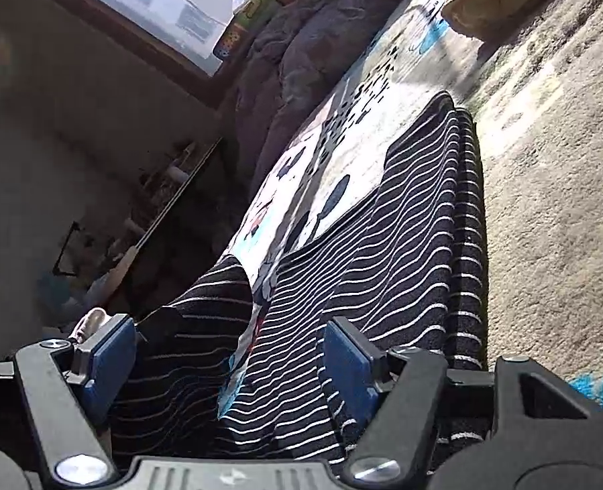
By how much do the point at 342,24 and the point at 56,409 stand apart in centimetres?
146.8

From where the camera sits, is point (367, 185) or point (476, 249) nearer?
point (476, 249)

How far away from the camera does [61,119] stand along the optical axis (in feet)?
7.551

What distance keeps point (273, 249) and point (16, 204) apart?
184.8 centimetres

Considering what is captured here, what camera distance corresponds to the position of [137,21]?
194.5cm

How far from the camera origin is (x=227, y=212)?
2.156 m

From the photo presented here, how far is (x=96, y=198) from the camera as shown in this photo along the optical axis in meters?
2.331

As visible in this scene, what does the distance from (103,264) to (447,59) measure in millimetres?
1838

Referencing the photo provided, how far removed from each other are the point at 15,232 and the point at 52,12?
3.435 feet

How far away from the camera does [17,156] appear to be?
218.2 centimetres

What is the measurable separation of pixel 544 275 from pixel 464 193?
0.309ft

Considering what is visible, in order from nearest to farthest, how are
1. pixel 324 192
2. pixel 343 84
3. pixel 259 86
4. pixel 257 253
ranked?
pixel 324 192 → pixel 257 253 → pixel 343 84 → pixel 259 86

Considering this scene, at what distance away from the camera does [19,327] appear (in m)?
1.771

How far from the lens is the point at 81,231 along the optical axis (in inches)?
78.82

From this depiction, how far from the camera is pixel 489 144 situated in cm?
32.0

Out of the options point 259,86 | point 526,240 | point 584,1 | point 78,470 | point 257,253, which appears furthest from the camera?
point 259,86

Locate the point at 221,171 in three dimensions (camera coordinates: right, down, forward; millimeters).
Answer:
(-358, -332, 2216)

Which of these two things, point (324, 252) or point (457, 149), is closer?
point (457, 149)

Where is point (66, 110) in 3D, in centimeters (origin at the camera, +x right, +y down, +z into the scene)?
(-118.2, -67.9, 226.3)

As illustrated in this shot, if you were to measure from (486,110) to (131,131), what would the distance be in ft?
7.109

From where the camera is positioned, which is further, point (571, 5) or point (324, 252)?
point (324, 252)

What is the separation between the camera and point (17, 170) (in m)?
2.147

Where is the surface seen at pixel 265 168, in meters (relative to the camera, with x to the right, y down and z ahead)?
(-0.120, -0.256, 1.662)
